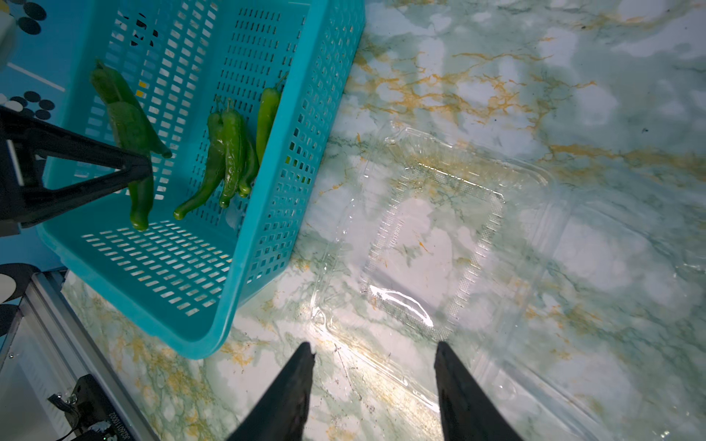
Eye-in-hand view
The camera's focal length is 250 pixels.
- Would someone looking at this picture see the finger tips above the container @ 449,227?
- No.
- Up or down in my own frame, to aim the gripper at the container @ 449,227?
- You'd move down.
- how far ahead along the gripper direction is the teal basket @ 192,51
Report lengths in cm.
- Around 30.3 cm forward.
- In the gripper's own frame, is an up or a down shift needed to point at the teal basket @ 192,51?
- You'd move up.
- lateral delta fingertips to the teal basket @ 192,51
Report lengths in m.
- It comes to 0.224 m to the left.
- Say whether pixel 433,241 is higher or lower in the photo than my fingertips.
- In the photo, pixel 433,241 appears higher than the fingertips.
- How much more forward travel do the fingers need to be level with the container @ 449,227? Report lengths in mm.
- 136 mm along the approach axis.
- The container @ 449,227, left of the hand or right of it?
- Right!
